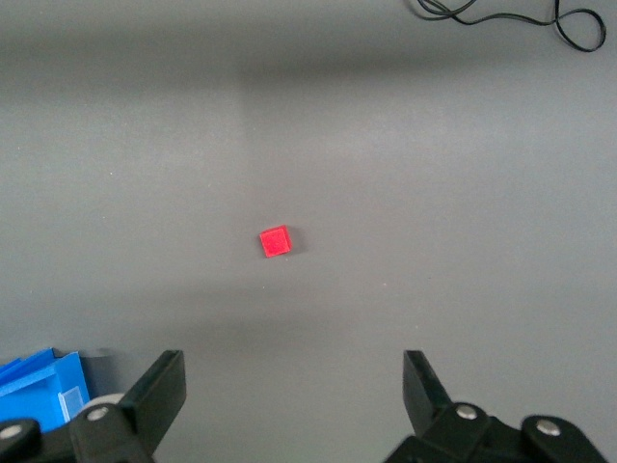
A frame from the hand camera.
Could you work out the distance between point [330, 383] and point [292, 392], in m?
0.064 m.
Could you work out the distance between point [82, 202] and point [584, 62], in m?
0.783 m.
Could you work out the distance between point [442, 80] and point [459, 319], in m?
0.367 m.
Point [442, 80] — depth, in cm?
54.5 cm.
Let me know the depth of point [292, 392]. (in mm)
614 mm.
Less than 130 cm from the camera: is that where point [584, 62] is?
Yes.
